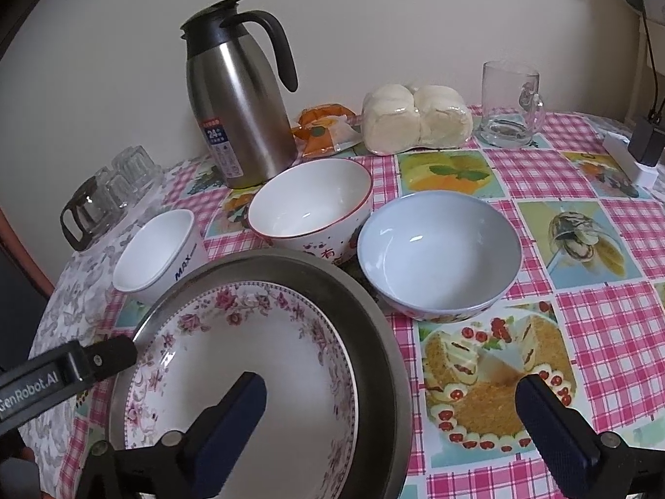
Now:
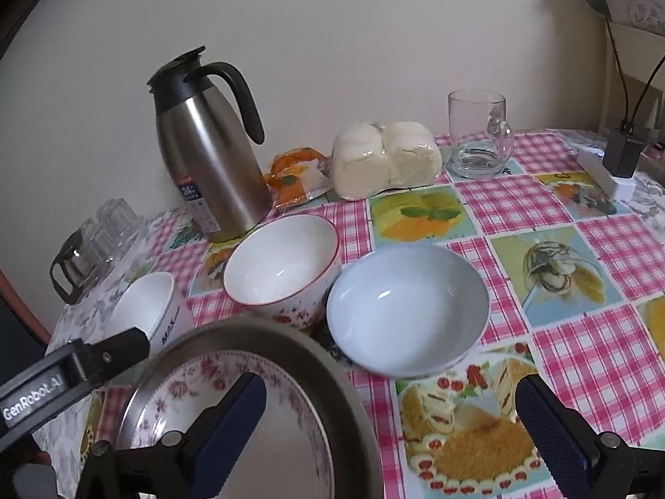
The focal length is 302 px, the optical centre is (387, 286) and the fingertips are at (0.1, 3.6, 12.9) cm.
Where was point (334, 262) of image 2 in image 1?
[366, 203]
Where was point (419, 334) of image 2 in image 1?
[448, 277]
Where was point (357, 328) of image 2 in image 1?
[387, 266]
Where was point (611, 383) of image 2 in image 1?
[629, 353]
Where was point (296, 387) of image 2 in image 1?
[322, 317]
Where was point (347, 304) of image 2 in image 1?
[377, 242]
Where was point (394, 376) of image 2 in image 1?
[420, 316]
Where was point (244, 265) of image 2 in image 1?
[269, 203]
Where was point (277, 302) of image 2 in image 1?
[304, 236]
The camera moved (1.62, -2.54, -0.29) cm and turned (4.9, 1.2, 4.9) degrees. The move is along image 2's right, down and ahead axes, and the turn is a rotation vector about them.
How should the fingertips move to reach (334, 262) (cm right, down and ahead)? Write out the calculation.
Same point in image 1: (366, 203)
Lens distortion: too large to triangulate
Depth by eye ≈ 23.3 cm
Right of the camera = (x − centre x) × depth ÷ focal length = (334 − 387) × 23.3 ÷ 302 = -4.1 cm
Down from the camera = (y − centre y) × depth ÷ focal length = (262 − 286) × 23.3 ÷ 302 = -1.9 cm
Offset = (right, down, depth) − fingertips = (-4.1, -1.9, 23.3) − (0.1, 3.6, 12.9) = (-4.2, -5.5, 10.4) cm
Is that point where the fingertips would close? no
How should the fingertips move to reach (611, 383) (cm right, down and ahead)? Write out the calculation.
Same point in image 1: (629, 353)
Lens distortion: too large to triangulate
Depth by eye ≈ 18.6 cm
Right of the camera ≈ 18.3 cm
Down from the camera ≈ 7.9 cm
Offset = (right, down, depth) − fingertips = (18.3, 7.9, 18.6) − (0.1, 3.6, 12.9) = (18.2, 4.3, 5.7) cm
Is that point where the fingertips would close? no
